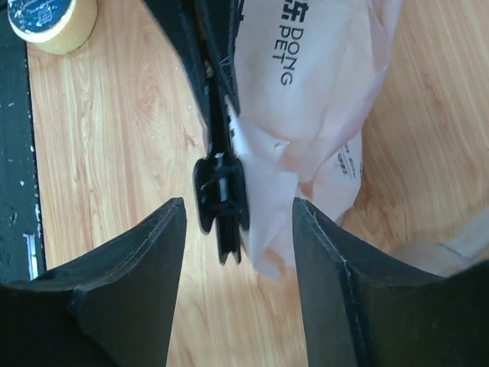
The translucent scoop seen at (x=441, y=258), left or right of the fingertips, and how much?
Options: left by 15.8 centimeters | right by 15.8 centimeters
right by 15.8 centimeters
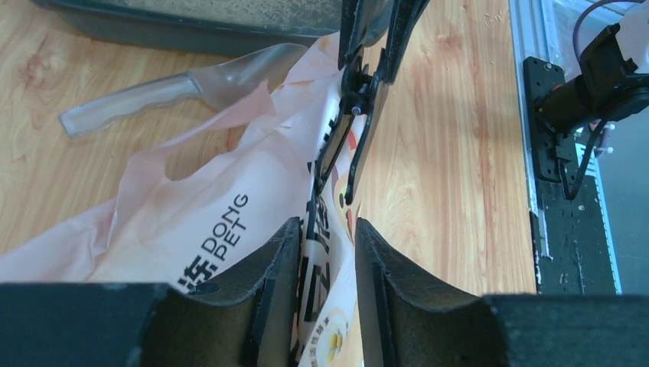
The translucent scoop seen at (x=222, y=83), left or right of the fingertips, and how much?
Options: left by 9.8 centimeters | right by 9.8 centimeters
left by 9.8 centimeters
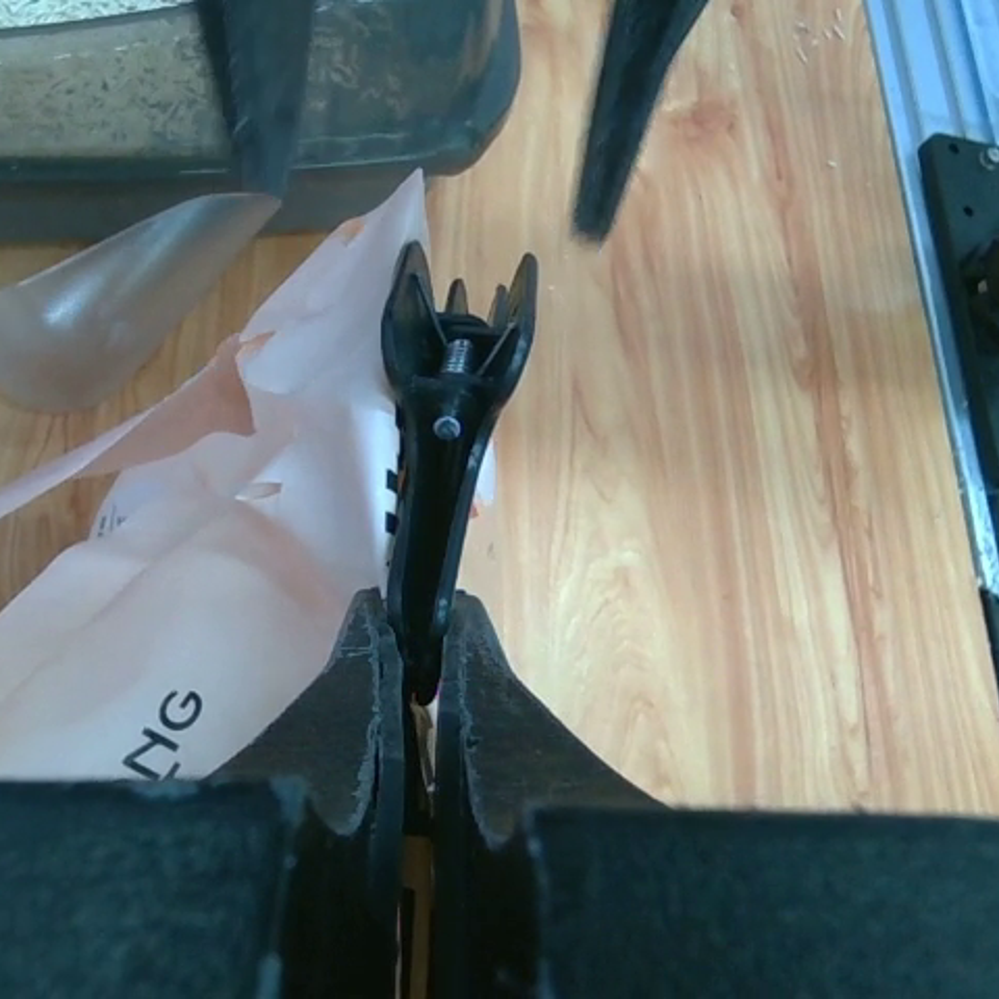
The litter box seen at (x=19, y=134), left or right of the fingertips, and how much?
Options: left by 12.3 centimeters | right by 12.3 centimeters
left by 12.3 centimeters
